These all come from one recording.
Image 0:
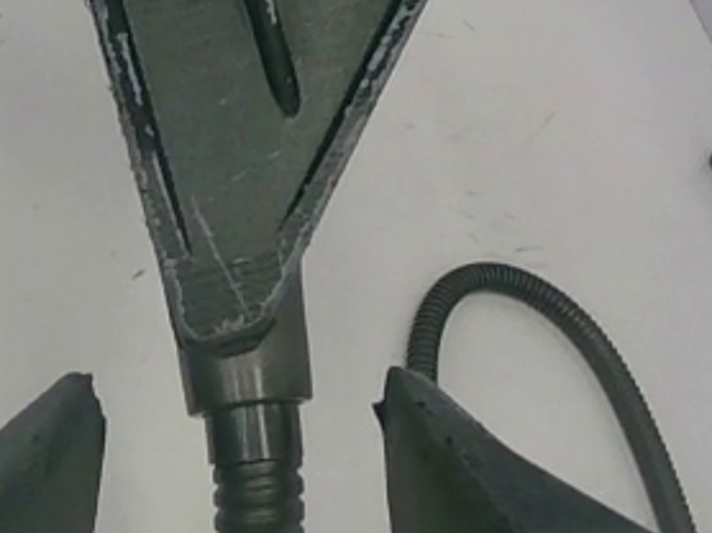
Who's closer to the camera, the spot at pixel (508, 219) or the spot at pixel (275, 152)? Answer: spot at pixel (275, 152)
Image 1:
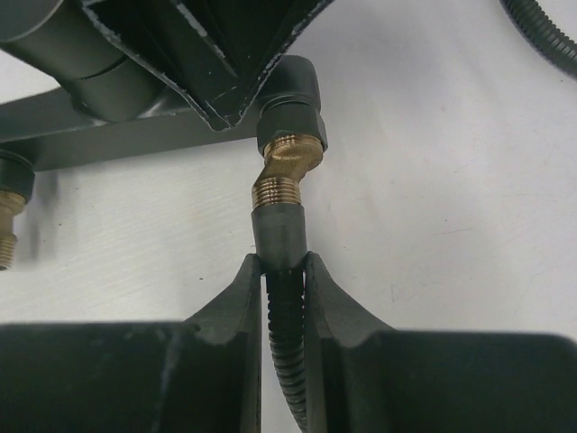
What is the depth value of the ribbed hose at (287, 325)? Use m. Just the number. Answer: 0.134
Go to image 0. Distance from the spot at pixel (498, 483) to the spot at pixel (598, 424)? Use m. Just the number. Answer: 0.383
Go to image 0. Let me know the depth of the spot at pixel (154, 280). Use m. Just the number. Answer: 0.406
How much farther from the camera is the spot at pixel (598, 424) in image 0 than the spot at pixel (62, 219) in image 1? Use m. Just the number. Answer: 0.272
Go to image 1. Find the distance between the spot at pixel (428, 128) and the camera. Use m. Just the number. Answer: 0.223
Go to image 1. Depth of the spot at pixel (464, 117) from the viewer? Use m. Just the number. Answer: 0.225
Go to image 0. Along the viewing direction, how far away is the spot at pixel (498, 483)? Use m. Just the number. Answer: 0.103
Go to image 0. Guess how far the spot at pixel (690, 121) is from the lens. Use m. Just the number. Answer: 0.652
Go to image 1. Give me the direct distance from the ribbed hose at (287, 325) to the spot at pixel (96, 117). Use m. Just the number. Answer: 0.125
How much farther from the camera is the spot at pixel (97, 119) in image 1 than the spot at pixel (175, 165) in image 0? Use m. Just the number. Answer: 0.025
